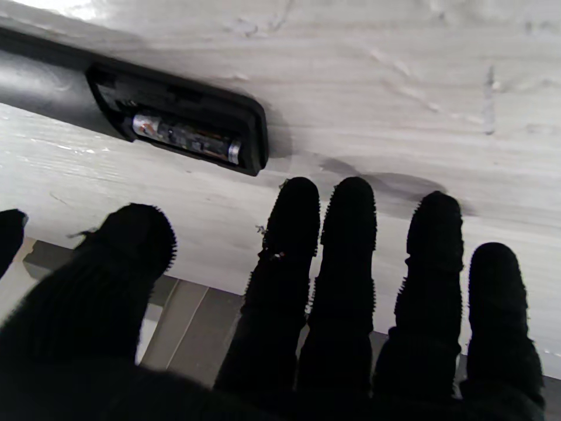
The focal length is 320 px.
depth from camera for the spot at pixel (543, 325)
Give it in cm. 18.5 cm
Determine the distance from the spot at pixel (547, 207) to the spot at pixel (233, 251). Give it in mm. 208 mm
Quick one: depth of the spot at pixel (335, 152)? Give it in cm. 11.5 cm
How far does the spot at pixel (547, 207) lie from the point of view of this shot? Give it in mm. 99 mm
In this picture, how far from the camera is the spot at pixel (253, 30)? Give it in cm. 8.5 cm
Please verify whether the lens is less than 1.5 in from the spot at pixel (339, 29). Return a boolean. false
